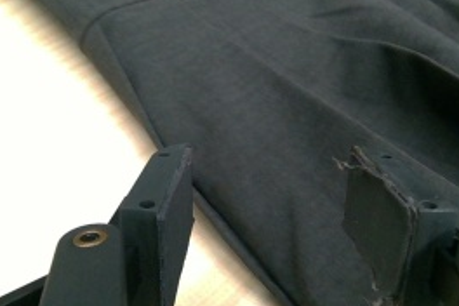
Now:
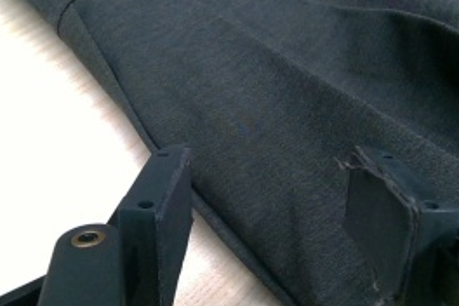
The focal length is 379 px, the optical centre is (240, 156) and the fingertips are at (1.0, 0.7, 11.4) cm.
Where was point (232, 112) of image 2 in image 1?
[239, 126]
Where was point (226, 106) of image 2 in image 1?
[234, 121]
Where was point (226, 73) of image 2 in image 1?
[235, 91]
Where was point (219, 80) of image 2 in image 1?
[229, 97]
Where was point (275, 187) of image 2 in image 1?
[276, 195]
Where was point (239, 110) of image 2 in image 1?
[245, 124]
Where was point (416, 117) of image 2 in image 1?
[403, 139]
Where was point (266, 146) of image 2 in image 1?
[269, 158]
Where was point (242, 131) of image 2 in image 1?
[248, 143]
